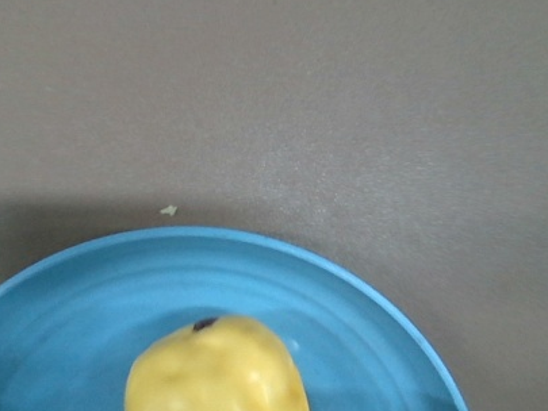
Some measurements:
[request] Where along the depth axis is point column 238, row 294, counting from the camera?
[A] 18 cm [B] 38 cm
[reply] A
[request] What's the depth to point column 71, row 10?
[A] 9 cm [B] 18 cm [C] 39 cm
[reply] B
[request] Taking the plate @ column 38, row 356 as the reference, how far behind it is point column 426, row 70 in depth?
[reply] 3 cm
[request] Can you tell how far point column 305, row 121 is from the camera?
[A] 36 cm [B] 19 cm
[reply] B
[request] From where the camera stands, is point column 491, row 376 or point column 54, row 265 closer?
[A] point column 491, row 376 [B] point column 54, row 265
[reply] B
